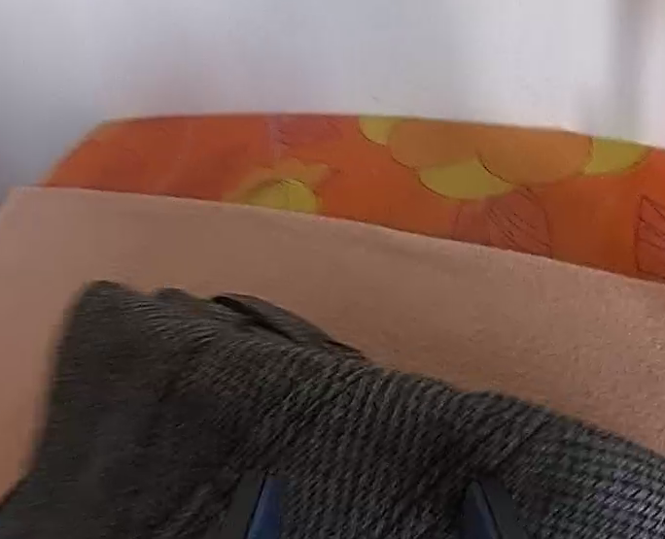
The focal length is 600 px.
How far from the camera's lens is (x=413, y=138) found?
0.997ft

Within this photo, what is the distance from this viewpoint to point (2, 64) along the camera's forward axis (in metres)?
0.47

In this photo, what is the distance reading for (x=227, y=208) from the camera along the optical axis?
0.31m

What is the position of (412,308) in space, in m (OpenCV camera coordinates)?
(0.031, 0.015, 0.230)

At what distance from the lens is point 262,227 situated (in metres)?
0.29

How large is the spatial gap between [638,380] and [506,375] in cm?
4.5

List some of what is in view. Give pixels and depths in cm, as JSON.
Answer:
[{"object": "orange floral sheet", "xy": [554, 189], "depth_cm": 24.5}, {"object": "pants", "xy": [455, 462], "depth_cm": 11.8}]

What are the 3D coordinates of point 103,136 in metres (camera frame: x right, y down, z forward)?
(-0.185, -0.111, 0.459)

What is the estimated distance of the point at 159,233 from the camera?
317 mm

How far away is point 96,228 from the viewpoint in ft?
1.14

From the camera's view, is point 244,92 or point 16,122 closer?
point 244,92

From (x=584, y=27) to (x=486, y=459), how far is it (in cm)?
17.4

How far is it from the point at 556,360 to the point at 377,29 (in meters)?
0.17

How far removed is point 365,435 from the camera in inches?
5.03

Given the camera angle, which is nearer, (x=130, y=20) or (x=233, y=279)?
(x=233, y=279)

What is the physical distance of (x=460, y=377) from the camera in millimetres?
203

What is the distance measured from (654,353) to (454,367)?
7.0cm

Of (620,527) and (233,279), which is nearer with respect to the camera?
(620,527)
